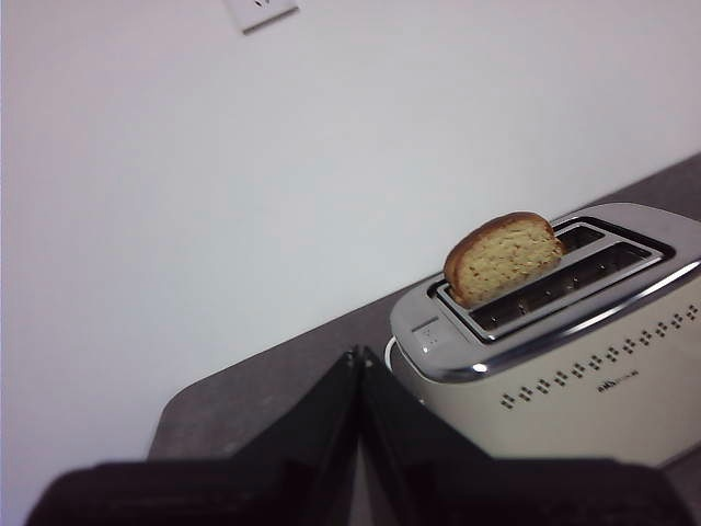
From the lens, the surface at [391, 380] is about 10.9 centimeters away.
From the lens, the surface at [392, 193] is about 83.1 centimeters away.
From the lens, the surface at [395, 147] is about 80.6 centimeters away.
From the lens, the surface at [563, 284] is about 39.5 centimeters away.
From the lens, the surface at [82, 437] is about 86.6 centimeters away.
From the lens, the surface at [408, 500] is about 6.9 centimeters away.
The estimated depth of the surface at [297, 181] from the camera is 79.6 centimeters.
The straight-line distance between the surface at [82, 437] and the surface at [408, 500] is 97.1 centimeters.
